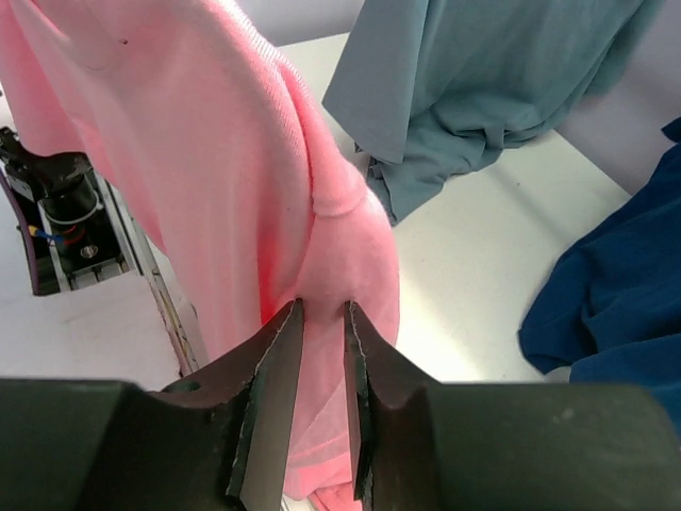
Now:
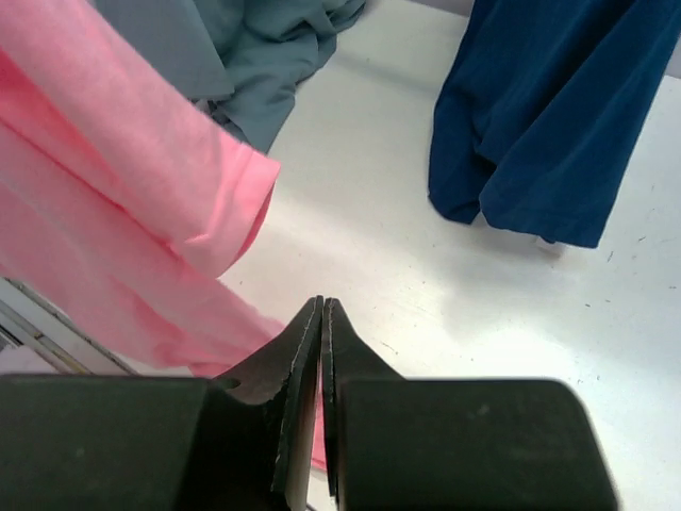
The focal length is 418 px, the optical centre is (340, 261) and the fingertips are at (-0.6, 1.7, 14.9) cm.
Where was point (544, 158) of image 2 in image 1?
[651, 373]
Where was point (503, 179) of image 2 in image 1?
[604, 366]
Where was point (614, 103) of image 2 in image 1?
out of view
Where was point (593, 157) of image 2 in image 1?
out of view
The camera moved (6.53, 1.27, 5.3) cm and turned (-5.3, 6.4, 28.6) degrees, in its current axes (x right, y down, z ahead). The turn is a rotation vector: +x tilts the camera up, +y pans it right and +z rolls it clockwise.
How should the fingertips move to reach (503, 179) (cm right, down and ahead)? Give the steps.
In image 1: (604, 366)
Lens distortion: small
Corrected for the turn = (604, 366) rotated by (5.3, -6.4, -28.6) degrees = (551, 204)
Parallax in x = 551 - 503 = 48 px
Pixels from centre = 551 - 340 = 211 px
Depth = (focal length × move right - pixels from centre × move ahead) / parallax = (418 × 6.53 - 211 × 5.3) / 48 = (2729.54 - 1118.3) / 48 = 1611.24 / 48 = 33.6 cm
Right of the camera = (x - centre x) × depth / focal length = (503 - 340) × 33.6 / 418 = 13.1 cm
Down from the camera = (y - centre y) × depth / focal length = (179 - 261) × 33.6 / 418 = -6.6 cm
From the fingertips = (right, down, depth) - fingertips = (13.1, -6.6, 33.6) - (-0.6, 1.7, 14.9) = (13.7, -8.3, 18.7) cm
If I closed now, would that point be between the fingertips? no
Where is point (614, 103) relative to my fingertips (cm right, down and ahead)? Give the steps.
In image 1: out of view, so can't triangulate
Estimated depth ≈ 25.5 cm
Right of the camera ≈ 16.9 cm
Down from the camera ≈ -9.8 cm
From the fingertips = (right, down, depth) - fingertips = (16.9, -9.8, 25.5) - (-0.6, 1.7, 14.9) = (17.5, -11.5, 10.6) cm
If I closed now, would that point be between the fingertips? no
